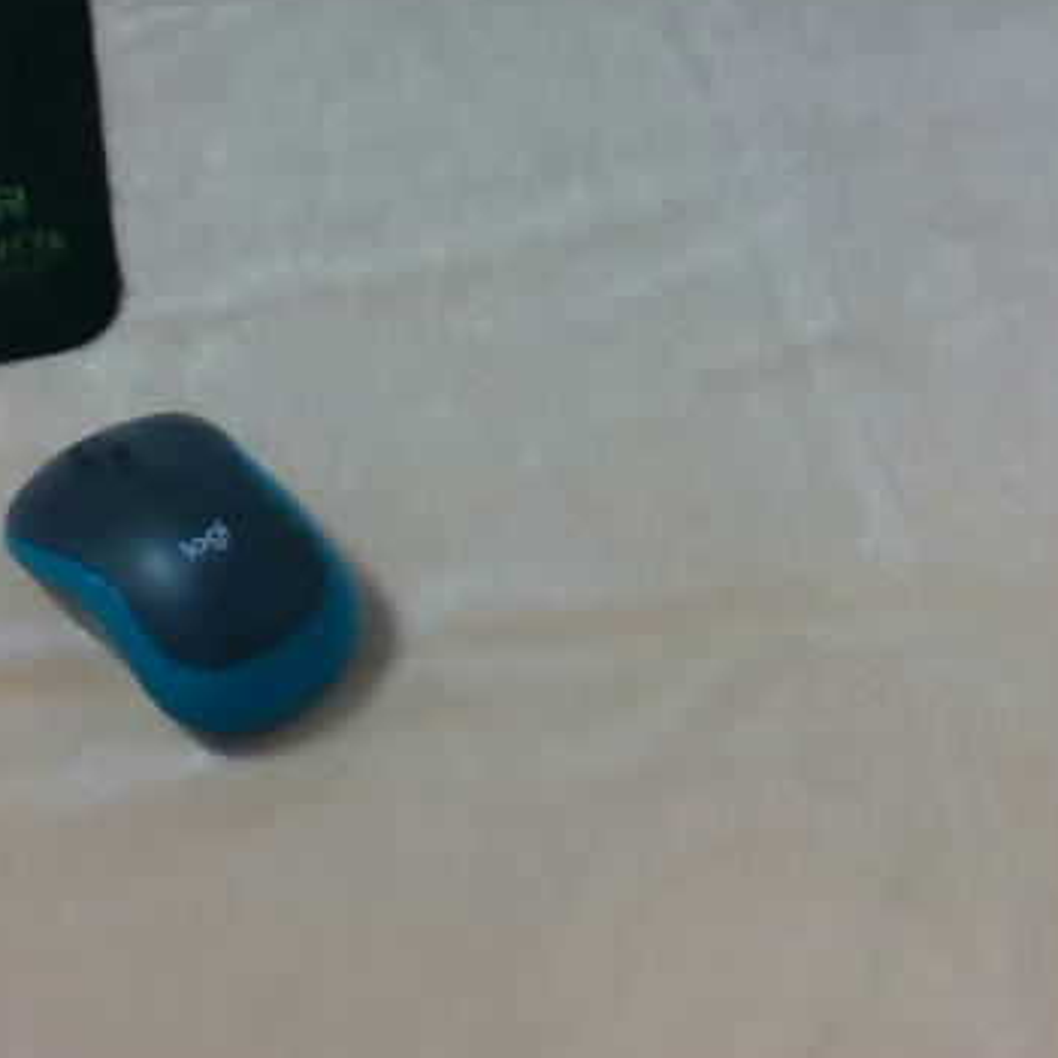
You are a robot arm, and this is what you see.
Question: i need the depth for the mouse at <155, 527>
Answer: 403 mm.

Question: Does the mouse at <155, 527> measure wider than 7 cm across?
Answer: No.

